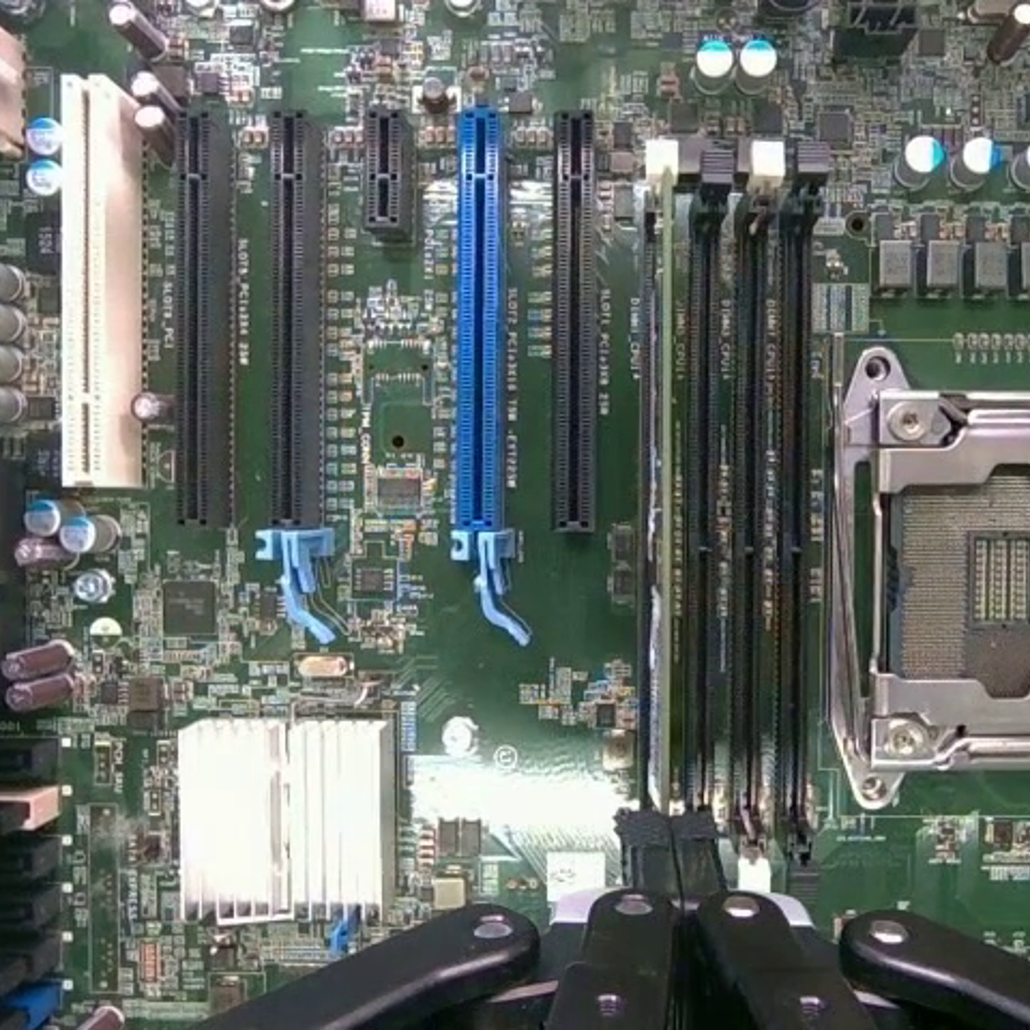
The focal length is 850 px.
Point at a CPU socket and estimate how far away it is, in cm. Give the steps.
Location: (1007, 606)
Edges: (1013, 393), (1013, 769)
Span in pixels = 769 - 393 = 376 px
Actual span ≈ 8.4 cm
Depth = focal length × actual span / span in pixels = 850 × 8.4 / 376 = 19.0 cm
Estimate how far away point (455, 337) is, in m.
0.189
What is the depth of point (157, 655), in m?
0.191
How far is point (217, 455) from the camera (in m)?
0.186
